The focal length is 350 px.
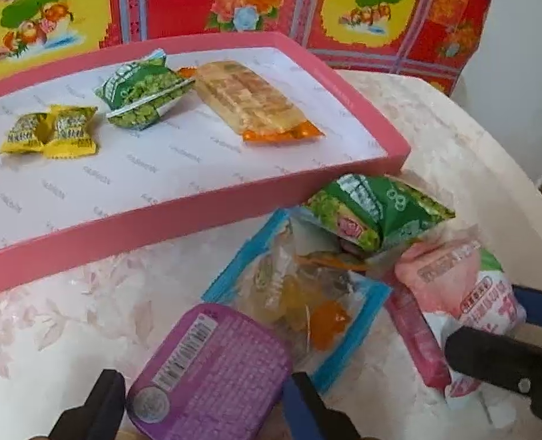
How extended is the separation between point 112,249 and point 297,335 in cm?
8.9

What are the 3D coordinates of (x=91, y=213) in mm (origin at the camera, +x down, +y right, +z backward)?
(-6, -91, -162)

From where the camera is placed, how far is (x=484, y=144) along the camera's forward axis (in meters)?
0.302

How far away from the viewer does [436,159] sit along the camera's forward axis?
10.14 inches

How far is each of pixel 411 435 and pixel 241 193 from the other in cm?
13.3

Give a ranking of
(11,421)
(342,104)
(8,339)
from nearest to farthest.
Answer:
(11,421) < (8,339) < (342,104)

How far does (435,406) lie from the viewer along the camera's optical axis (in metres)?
0.135

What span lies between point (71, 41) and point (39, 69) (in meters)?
0.032

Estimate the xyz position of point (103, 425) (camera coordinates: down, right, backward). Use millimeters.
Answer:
(54, -44, -73)

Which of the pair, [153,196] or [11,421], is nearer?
[11,421]

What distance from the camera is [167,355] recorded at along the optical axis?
11.0cm

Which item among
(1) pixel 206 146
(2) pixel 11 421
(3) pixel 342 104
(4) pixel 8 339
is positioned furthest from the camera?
(3) pixel 342 104

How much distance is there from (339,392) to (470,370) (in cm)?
5.7

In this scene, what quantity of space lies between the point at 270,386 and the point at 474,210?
0.206 metres

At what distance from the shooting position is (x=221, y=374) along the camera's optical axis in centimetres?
11.1

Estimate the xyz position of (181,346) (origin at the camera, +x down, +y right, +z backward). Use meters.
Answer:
(0.044, -0.031, -0.114)

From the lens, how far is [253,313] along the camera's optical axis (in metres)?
0.136

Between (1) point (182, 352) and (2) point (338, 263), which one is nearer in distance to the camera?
(1) point (182, 352)

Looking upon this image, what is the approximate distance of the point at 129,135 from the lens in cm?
20.4

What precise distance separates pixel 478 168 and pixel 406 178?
0.094 meters

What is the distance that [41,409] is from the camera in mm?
99

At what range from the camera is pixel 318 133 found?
0.712 feet
